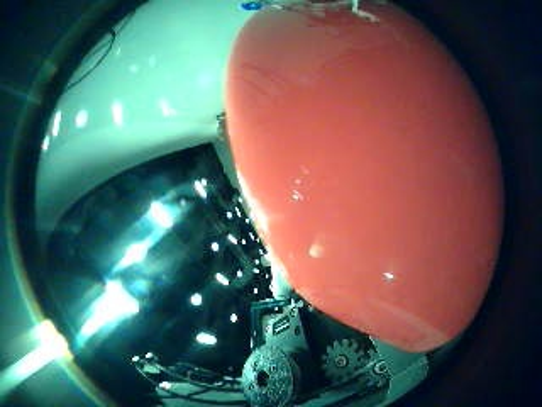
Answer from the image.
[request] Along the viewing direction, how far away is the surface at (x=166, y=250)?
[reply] 8.2 feet
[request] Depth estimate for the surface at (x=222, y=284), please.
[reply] 11.9 feet
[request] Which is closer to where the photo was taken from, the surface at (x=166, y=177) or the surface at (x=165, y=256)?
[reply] the surface at (x=165, y=256)
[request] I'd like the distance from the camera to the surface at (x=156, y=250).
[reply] 7.4 feet
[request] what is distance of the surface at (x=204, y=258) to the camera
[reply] 11.4 feet
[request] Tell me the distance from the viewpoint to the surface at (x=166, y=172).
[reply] 10.1 feet
